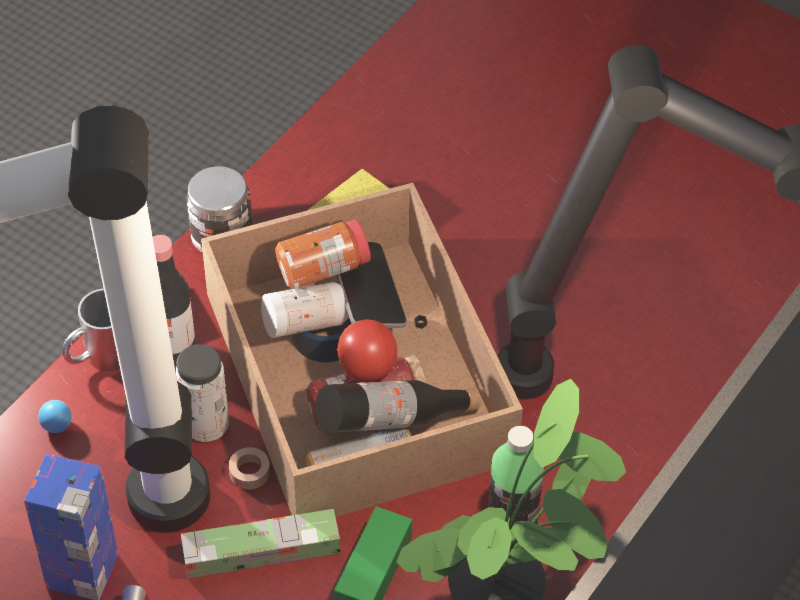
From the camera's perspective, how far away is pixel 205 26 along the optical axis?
4.322 m

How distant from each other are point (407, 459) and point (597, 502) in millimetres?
257

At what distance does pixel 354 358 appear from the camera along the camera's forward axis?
2.553 meters

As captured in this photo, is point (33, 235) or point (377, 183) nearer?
point (377, 183)

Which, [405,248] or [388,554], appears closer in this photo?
[388,554]

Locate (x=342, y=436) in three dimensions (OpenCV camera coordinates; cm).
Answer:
(-7.5, 17.8, 263.4)

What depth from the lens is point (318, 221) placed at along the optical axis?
273.4 centimetres

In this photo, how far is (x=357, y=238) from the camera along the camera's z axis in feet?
8.708

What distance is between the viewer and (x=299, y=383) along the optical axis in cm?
268.6

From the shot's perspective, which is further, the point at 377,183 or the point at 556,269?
the point at 377,183

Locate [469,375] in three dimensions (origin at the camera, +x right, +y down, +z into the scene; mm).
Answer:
(93, 101, 2697)

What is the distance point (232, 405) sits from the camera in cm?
266.7

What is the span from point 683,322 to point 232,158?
1547mm

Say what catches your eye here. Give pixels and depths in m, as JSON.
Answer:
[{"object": "box", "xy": [72, 526], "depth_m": 2.353}, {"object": "jar", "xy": [322, 253], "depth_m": 2.643}]

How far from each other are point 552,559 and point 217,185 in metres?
0.819

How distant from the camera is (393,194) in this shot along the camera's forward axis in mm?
2745

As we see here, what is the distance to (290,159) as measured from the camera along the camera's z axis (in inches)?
115.70

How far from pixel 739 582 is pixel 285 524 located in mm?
889
